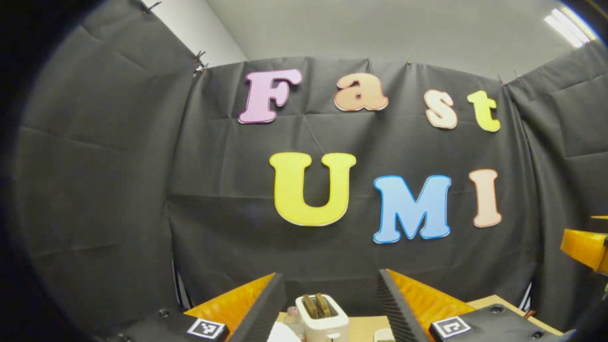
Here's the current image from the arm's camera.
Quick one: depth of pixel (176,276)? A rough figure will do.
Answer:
Around 87 cm
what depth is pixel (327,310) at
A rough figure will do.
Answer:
Around 55 cm
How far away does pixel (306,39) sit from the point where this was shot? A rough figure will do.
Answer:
Around 224 cm
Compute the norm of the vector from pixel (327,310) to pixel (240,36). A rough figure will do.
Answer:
Around 326 cm
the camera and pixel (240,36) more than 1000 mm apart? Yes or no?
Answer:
Yes
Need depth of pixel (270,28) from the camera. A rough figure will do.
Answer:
Around 213 cm
